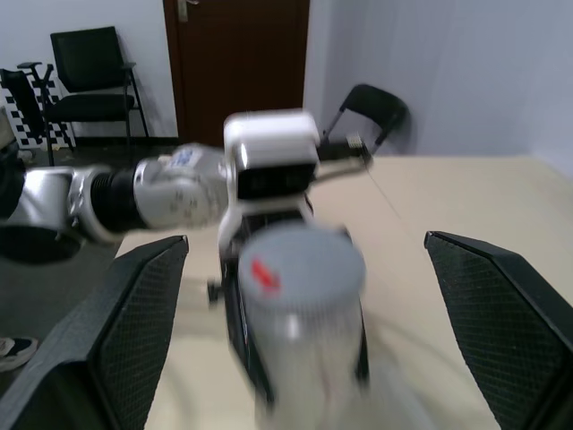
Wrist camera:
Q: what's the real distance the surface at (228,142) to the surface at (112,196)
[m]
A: about 0.153 m
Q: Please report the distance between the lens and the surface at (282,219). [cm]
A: about 20.1 cm
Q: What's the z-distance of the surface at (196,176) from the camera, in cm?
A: about 26.9 cm
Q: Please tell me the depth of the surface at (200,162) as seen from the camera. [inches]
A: about 10.9 in
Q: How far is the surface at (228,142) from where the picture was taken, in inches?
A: about 6.8 in
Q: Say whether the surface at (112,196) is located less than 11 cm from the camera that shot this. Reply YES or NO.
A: NO
